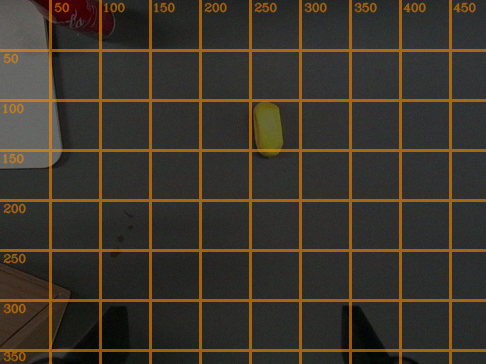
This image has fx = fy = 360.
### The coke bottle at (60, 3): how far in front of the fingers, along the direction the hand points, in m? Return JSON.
{"estimate_m": 0.287}

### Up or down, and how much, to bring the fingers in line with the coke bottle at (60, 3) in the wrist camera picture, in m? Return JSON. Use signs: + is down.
{"down_m": -0.232}

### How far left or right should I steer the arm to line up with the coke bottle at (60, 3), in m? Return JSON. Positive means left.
{"left_m": 0.213}

